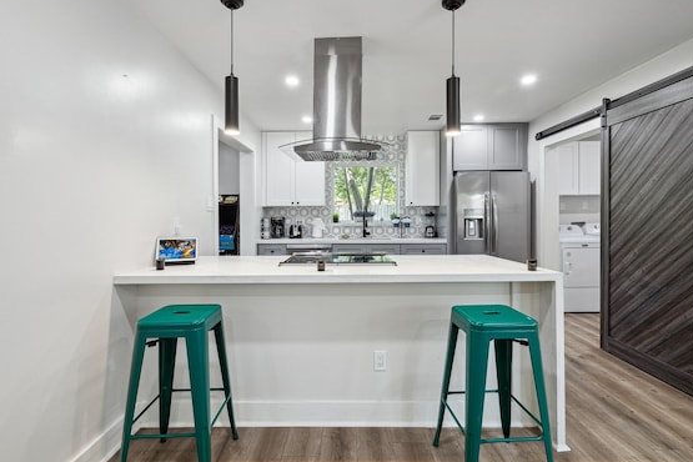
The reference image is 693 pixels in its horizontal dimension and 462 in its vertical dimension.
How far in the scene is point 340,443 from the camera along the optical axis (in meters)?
1.87

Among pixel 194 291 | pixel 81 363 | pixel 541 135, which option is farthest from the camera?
pixel 541 135

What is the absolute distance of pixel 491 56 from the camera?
2586 mm

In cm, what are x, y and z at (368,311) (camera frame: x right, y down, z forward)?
(13, 46, 200)

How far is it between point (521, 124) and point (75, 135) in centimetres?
465

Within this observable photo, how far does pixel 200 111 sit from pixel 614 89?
3.55 metres

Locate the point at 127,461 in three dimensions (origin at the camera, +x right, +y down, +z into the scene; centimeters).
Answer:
(-109, 115, 175)

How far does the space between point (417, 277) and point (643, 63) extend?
2.70 meters

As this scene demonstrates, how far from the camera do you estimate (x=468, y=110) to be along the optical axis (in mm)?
3935

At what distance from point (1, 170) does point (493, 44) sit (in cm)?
278

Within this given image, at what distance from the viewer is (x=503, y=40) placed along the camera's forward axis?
2.35m

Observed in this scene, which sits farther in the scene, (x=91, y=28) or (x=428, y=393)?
(x=428, y=393)

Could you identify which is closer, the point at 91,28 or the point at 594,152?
the point at 91,28

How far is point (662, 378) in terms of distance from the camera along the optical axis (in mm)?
2602

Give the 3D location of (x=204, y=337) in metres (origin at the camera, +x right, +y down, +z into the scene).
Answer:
(-0.62, 0.46, 1.50)

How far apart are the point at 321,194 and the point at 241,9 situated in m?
2.96

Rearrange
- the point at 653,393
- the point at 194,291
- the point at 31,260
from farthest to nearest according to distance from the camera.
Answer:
the point at 653,393, the point at 194,291, the point at 31,260

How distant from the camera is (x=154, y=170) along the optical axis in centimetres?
213

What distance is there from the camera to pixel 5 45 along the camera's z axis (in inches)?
46.8

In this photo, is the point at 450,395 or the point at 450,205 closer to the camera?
the point at 450,395

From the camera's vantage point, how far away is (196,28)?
214 centimetres

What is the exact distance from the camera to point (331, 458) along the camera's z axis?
175 cm

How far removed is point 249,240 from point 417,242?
2178 millimetres
